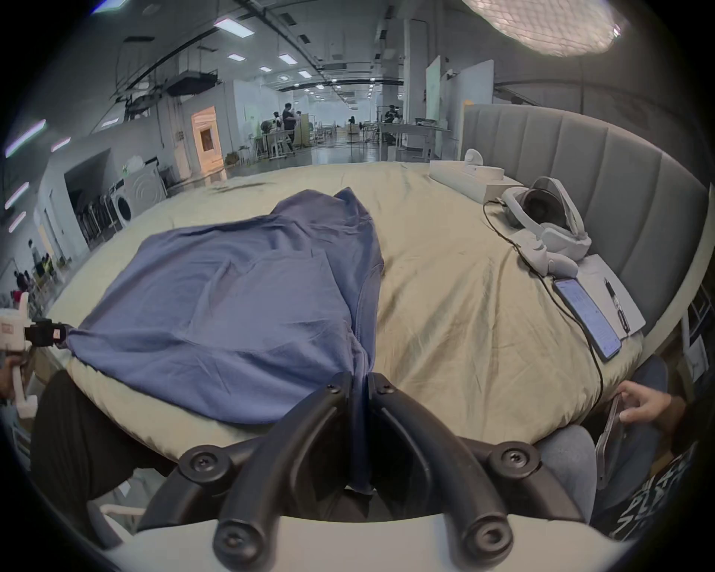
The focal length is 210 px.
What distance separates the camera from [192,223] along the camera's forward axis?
46.3 centimetres

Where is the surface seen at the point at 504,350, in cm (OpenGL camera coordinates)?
(15.5, -6.8, -18.2)

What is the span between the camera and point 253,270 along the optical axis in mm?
285

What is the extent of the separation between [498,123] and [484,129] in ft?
0.34

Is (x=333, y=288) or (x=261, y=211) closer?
(x=333, y=288)

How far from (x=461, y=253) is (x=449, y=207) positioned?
8.19 inches

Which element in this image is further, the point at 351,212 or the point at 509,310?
the point at 351,212

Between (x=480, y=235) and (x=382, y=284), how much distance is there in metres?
0.25

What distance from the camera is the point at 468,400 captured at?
15.0 centimetres

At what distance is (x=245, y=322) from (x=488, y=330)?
27.0cm

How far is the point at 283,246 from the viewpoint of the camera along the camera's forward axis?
32.4 cm

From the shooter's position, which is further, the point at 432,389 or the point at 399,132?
the point at 399,132

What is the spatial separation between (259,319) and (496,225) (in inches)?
19.23

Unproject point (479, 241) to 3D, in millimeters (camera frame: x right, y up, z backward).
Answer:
(225, 82, -345)

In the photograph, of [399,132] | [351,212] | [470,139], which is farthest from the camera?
[399,132]

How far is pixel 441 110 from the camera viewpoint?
2.62 meters

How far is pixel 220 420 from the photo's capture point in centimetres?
13.8

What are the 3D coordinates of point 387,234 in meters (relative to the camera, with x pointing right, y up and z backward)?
(0.051, 0.089, -0.358)

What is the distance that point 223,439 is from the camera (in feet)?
0.41

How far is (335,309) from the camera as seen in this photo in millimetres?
222

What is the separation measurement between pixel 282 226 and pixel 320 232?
0.08 metres

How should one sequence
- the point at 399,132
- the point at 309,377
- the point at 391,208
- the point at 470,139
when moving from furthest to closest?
the point at 399,132 > the point at 470,139 > the point at 391,208 > the point at 309,377

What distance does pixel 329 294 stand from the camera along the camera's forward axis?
0.24 m
